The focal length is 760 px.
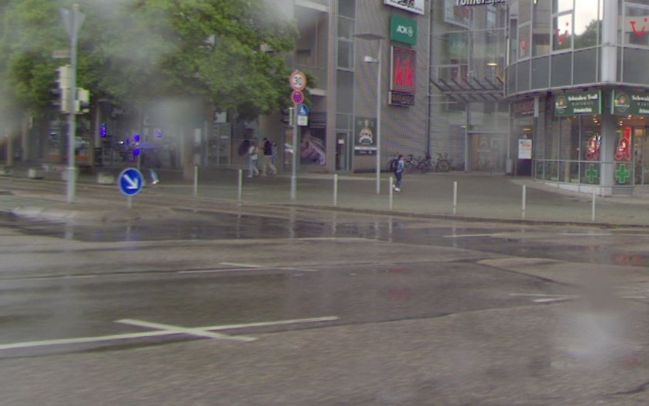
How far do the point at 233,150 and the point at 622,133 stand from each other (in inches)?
912

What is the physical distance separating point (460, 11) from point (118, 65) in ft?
71.0

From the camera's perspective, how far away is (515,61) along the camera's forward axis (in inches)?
1316

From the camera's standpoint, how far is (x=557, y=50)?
1166 inches

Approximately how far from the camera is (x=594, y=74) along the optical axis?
27551 millimetres

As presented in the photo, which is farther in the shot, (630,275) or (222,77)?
(222,77)

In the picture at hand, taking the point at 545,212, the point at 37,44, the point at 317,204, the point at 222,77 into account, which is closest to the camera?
the point at 545,212

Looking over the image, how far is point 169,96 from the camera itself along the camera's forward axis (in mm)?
36295

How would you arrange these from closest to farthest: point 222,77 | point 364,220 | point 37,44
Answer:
point 222,77
point 37,44
point 364,220

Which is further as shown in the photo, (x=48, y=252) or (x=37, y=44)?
(x=37, y=44)

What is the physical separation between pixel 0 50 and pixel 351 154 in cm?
1816

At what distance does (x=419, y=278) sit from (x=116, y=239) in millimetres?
31843

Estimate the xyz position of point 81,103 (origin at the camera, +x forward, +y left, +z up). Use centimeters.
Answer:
(2025, 590, 244)

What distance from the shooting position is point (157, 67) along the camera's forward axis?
31726 millimetres

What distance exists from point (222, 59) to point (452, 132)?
89.6ft

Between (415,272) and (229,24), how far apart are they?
845 inches

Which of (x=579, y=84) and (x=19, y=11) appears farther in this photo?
(x=19, y=11)

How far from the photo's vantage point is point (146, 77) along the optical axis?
3250 cm

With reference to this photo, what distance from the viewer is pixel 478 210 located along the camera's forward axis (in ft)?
68.8

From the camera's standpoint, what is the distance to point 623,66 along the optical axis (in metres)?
27.3

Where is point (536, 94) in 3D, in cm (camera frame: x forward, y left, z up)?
(3258, -944, 465)

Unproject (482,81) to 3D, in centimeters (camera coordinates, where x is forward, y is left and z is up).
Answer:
(4314, -920, 679)

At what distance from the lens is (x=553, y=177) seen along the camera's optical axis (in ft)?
108
